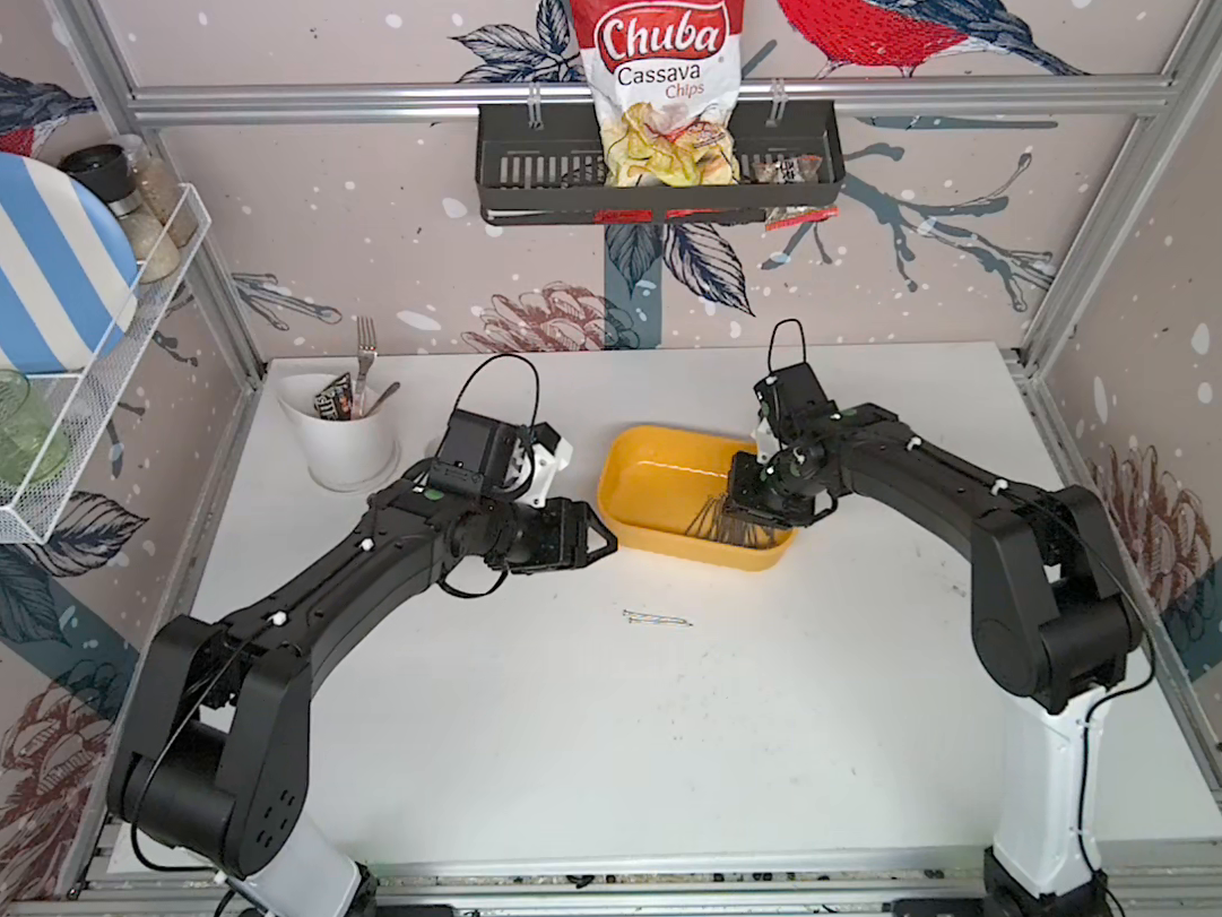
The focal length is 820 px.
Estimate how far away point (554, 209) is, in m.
0.928
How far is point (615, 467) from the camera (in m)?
1.058
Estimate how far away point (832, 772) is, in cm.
85.9
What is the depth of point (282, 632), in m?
0.491
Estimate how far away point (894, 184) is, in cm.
109.1
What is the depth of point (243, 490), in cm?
110.7
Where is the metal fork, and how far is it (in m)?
(363, 329), 1.073 m
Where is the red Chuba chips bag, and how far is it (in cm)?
(668, 101), 85.2 cm
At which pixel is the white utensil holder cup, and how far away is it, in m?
(344, 451), 1.019 m
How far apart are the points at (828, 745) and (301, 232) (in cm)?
92.1
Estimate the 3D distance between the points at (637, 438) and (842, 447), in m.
0.386
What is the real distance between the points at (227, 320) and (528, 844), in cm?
82.0
